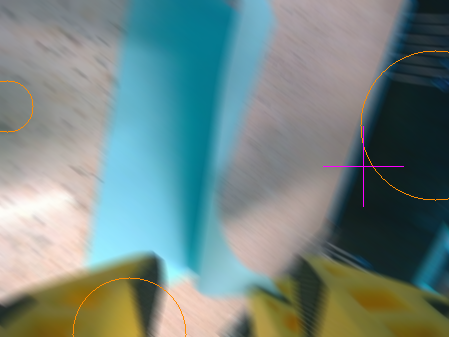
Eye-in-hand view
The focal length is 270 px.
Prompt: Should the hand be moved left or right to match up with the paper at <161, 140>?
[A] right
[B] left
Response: B

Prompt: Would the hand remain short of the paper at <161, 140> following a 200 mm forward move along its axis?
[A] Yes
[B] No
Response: B

